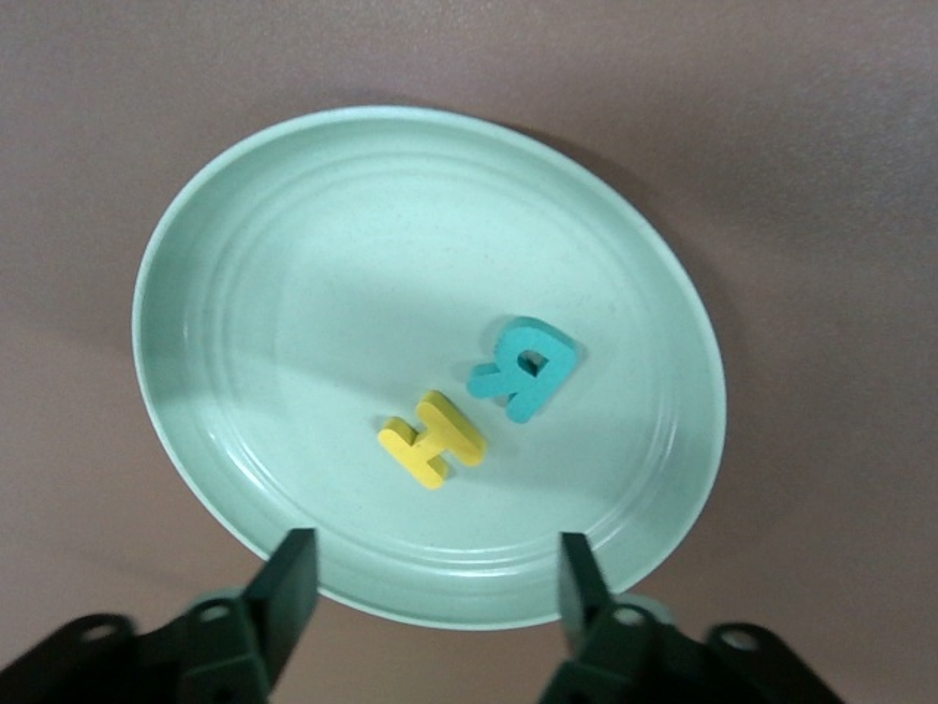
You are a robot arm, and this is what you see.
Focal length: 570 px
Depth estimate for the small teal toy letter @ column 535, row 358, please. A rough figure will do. Roughly 0.19 meters.
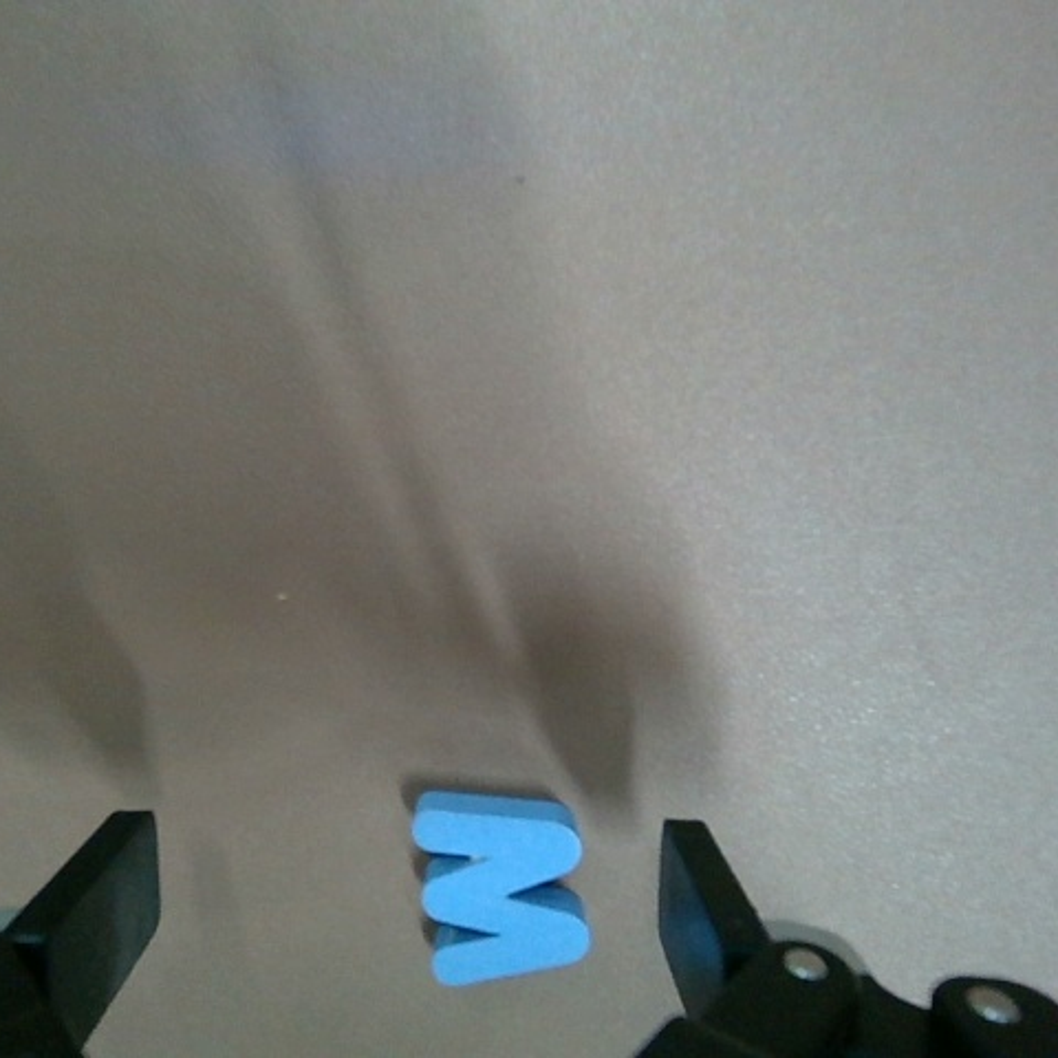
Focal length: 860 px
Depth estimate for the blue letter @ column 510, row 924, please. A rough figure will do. Roughly 0.16 meters.
